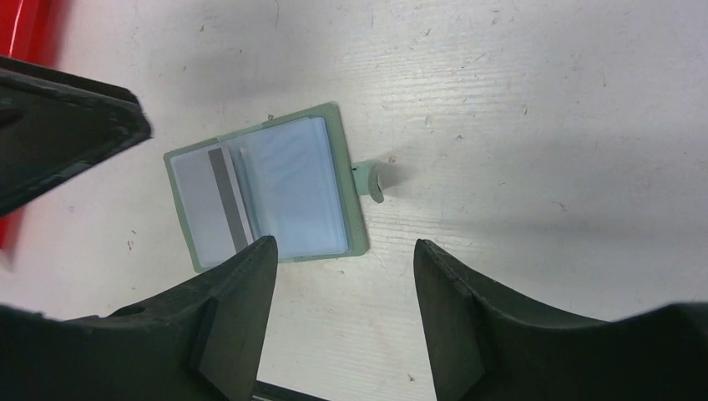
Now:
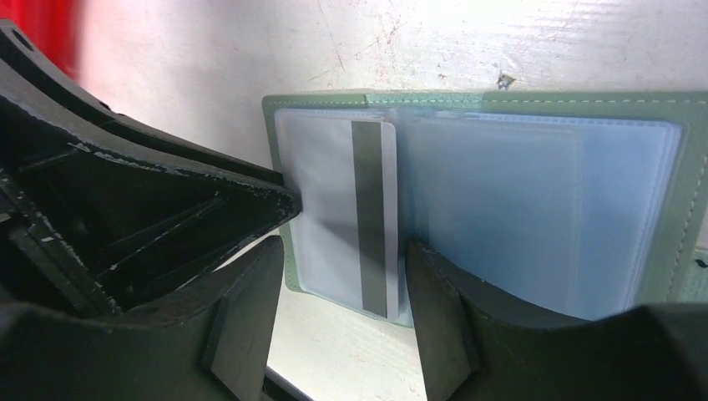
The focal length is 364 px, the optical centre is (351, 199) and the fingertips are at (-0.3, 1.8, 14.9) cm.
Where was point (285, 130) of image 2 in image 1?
[176, 167]
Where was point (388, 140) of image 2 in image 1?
[226, 154]
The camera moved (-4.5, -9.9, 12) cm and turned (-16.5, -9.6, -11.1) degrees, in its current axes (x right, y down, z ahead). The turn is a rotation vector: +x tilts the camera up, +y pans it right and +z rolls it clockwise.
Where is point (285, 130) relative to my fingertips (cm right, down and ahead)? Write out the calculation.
Same point in image 1: (176, 167)
Lens distortion: small
Without the rotation = (176, 167) rotated by (16.5, 9.6, 11.1) degrees = (255, 33)
Shift in y = 33 - 130 = -97 px
Pixels from centre = 33 - 199 = -166 px
Depth = (focal length * move down - pixels from centre * move ahead) / shift = (364 * (-9.9) - (-166) * 12) / (-97) = (-3603.6 - (-1992)) / (-97) = -1611.6 / (-97) = 16.6 cm
Right of the camera = (x - centre x) * depth / focal length = (285 - 351) * 16.6 / 364 = -3.0 cm
Down from the camera = (y - centre y) * depth / focal length = (130 - 199) * 16.6 / 364 = -3.1 cm
Offset = (right, down, depth) - fingertips = (-3.0, -3.1, 16.6) - (-0.3, 1.8, 14.9) = (-2.7, -4.9, 1.7) cm
Between the fingers? no
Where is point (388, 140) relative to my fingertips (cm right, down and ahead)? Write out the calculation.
Same point in image 1: (226, 154)
Lens distortion: small
Without the rotation = (226, 154) rotated by (16.5, 9.6, 11.1) degrees = (305, 26)
Shift in y = 26 - 140 = -114 px
Pixels from centre = 26 - 199 = -173 px
Depth = (focal length * move down - pixels from centre * move ahead) / shift = (364 * (-9.9) - (-173) * 12) / (-114) = (-3603.6 - (-2076)) / (-114) = -1527.6 / (-114) = 13.4 cm
Right of the camera = (x - centre x) * depth / focal length = (388 - 351) * 13.4 / 364 = 1.4 cm
Down from the camera = (y - centre y) * depth / focal length = (140 - 199) * 13.4 / 364 = -2.2 cm
Offset = (right, down, depth) - fingertips = (1.4, -2.2, 13.4) - (-0.3, 1.8, 14.9) = (1.7, -4.0, -1.5) cm
Between the fingers? no
